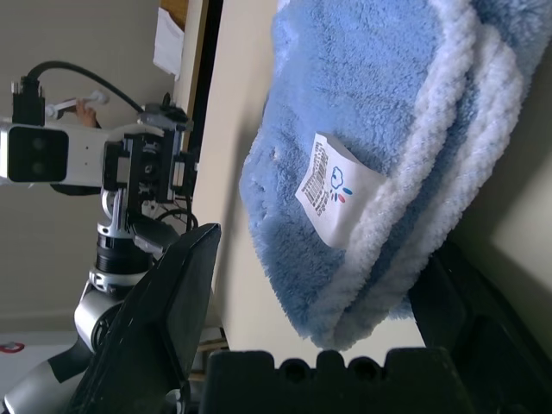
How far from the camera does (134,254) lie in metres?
0.365

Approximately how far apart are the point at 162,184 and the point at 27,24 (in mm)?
1997

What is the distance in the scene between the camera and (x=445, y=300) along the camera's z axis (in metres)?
0.084

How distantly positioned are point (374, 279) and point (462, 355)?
31 millimetres

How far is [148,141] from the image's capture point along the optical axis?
0.274 m

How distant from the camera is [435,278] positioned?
94 mm

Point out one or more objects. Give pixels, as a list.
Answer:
- tag (335, 187)

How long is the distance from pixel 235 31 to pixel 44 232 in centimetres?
210.3

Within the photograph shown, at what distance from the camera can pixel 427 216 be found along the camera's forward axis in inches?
3.76

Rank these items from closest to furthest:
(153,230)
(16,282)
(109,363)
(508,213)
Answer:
(109,363) < (508,213) < (153,230) < (16,282)

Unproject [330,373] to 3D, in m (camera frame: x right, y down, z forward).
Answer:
(0.011, 0.030, 0.062)

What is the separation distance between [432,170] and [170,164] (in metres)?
0.225

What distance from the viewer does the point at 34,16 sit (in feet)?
5.476

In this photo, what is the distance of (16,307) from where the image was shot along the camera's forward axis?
6.940ft

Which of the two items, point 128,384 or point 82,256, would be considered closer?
point 128,384

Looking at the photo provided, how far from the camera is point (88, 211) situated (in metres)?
2.061

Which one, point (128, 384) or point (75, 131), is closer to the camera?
point (128, 384)

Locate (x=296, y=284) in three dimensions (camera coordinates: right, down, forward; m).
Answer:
(0.009, 0.027, 0.118)
